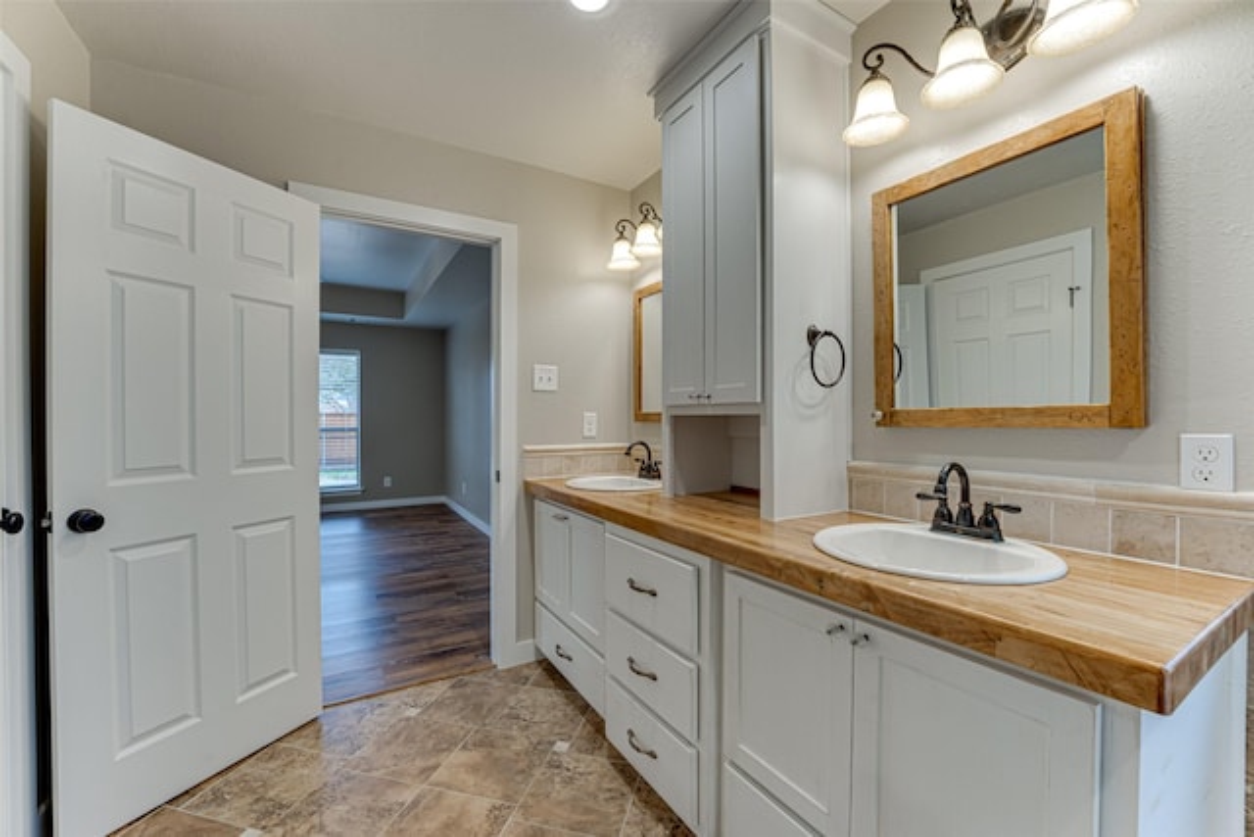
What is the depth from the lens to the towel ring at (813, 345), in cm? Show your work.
Edges: (823, 328), (831, 389)
Actual span across the line of sight ≈ 18.8 cm
Span in pixels = √((831 - 823)² + (389 - 328)²) = 62 px
Focal length ≈ 520 px
Depth = focal length × actual span / span in pixels = 520 × 18.8 / 62 = 157.7 cm
